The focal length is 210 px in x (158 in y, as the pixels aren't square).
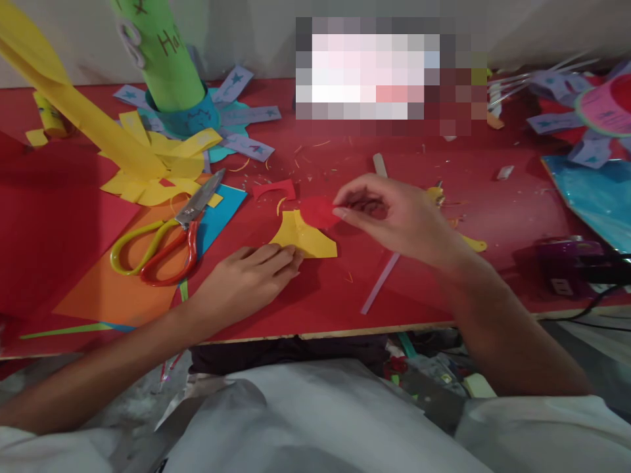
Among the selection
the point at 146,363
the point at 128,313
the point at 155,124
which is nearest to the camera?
the point at 146,363

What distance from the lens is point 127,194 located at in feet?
0.831

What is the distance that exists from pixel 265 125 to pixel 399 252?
0.328 meters

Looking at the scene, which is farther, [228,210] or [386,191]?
[228,210]

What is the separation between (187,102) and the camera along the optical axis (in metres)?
0.245

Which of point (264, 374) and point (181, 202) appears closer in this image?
point (181, 202)

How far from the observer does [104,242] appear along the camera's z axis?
23.1 centimetres

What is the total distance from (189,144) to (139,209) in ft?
0.497

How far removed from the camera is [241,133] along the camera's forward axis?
323 mm

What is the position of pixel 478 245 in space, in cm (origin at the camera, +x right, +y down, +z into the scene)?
(21.6, 1.6, 34.5)

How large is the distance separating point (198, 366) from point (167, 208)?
400mm

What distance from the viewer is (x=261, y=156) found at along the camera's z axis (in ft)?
1.053

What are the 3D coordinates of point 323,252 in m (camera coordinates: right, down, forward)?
(0.010, 0.030, 0.299)

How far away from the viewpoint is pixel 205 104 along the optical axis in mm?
270

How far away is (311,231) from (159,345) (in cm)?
25.4

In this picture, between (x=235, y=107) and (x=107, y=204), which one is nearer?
(x=107, y=204)

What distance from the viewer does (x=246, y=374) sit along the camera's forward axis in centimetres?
31.7

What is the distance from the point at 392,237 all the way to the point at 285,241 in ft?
0.451

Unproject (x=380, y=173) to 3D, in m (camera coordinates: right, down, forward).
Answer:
(0.098, -0.130, 0.362)

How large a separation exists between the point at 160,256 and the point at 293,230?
0.189 metres

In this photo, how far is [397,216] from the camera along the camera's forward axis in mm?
218

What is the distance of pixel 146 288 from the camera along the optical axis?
237 millimetres

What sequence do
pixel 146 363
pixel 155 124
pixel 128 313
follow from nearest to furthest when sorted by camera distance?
pixel 146 363 → pixel 128 313 → pixel 155 124
